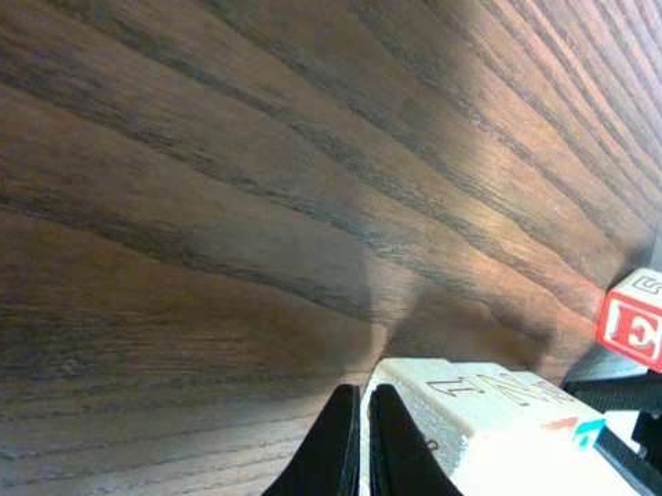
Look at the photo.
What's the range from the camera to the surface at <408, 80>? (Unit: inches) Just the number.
3.5
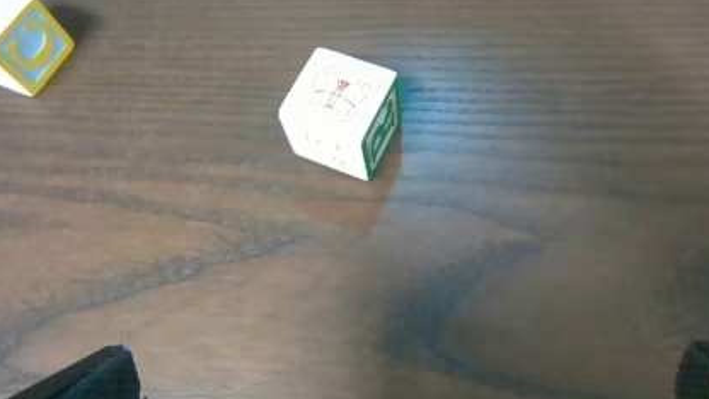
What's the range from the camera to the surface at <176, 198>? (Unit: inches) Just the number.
8.2
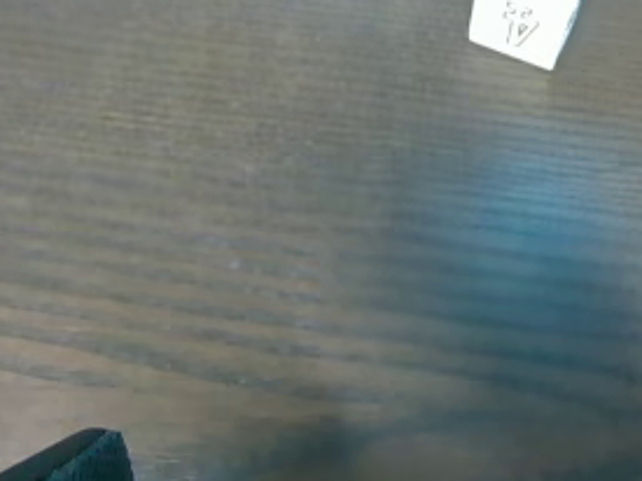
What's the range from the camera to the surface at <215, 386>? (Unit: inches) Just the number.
7.8
